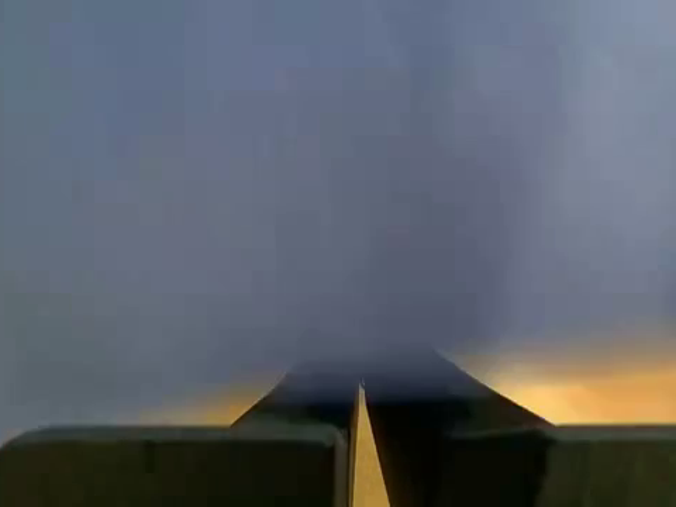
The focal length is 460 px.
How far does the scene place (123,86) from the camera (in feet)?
0.39

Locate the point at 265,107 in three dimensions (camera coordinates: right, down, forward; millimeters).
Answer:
(-19, -37, 116)

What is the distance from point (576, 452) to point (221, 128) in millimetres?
107

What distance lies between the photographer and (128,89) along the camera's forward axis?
0.388 feet

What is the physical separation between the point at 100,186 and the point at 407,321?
0.295 ft

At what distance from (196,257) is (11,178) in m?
0.06

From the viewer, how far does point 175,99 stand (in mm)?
118

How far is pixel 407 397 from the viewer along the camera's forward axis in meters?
0.07

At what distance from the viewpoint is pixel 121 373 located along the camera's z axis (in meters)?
0.13

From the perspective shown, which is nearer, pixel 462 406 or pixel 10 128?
pixel 462 406

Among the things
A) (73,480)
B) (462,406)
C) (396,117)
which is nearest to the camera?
(73,480)

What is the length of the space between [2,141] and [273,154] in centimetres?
7.7

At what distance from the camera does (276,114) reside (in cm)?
11.6

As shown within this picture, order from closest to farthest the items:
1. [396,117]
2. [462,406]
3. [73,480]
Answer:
[73,480], [462,406], [396,117]

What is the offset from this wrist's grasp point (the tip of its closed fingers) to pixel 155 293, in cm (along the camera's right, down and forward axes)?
(-5.6, -0.8, 1.4)

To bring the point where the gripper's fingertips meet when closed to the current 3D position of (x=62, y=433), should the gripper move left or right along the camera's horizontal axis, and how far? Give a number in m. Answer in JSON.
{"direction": "left", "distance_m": 0.028}

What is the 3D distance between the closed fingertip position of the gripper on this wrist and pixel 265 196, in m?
0.04

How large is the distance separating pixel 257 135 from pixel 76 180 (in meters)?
0.05

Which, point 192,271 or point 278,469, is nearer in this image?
point 278,469

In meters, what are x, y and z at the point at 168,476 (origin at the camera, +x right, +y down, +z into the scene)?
(-0.013, 0.017, 0.033)

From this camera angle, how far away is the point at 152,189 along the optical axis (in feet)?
0.40

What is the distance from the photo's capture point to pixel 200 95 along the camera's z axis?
0.383 feet

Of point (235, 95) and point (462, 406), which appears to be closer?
point (462, 406)

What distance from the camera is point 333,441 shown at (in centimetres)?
3.4

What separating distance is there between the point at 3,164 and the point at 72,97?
0.090 ft

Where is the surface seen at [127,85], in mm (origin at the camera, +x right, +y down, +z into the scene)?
(-56, -44, 118)
